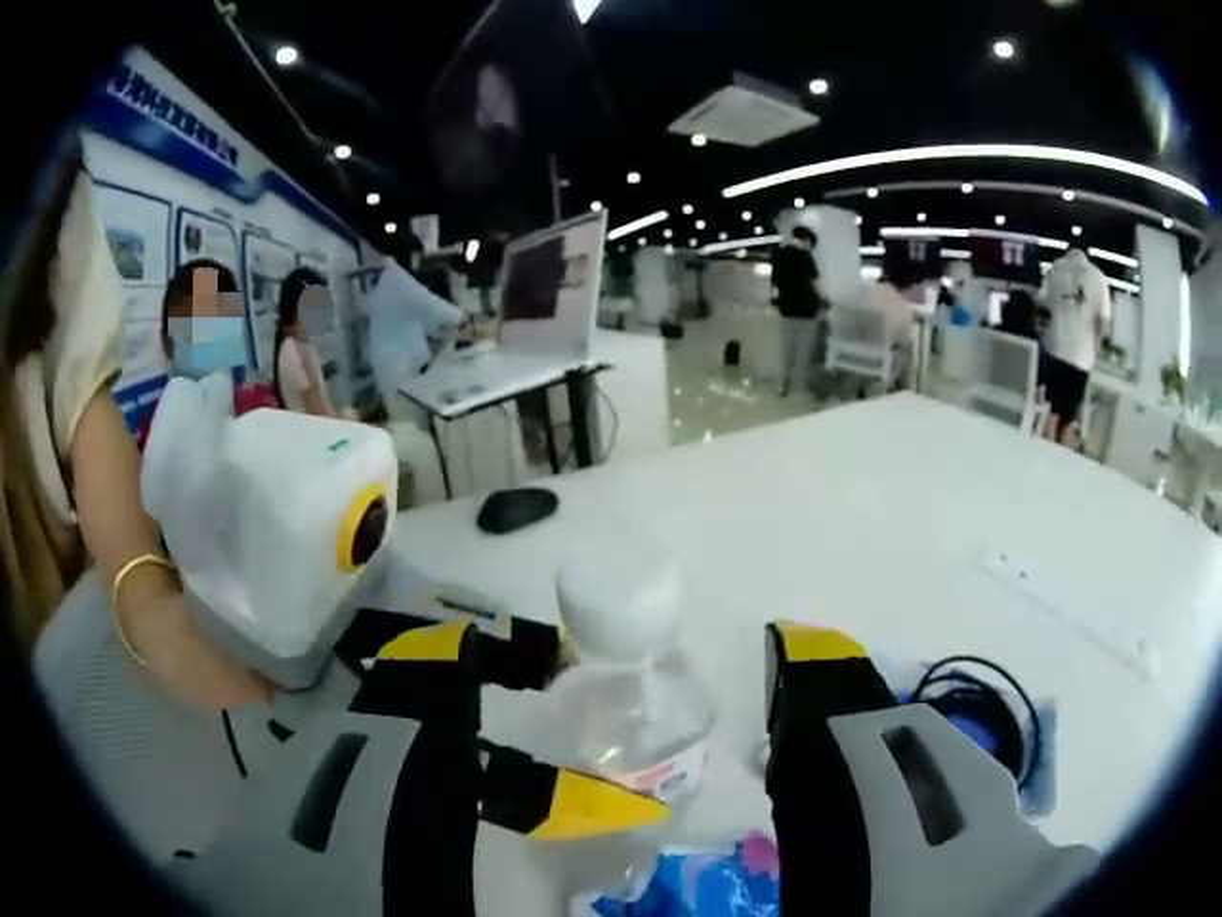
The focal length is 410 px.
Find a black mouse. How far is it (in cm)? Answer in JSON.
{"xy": [520, 507], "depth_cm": 45.6}
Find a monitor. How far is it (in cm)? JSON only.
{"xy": [554, 266], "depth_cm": 65.0}
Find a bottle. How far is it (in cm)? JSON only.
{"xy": [634, 711], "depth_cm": 10.1}
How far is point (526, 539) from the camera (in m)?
0.43
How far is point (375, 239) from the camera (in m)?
3.26
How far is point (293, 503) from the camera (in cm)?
6.5
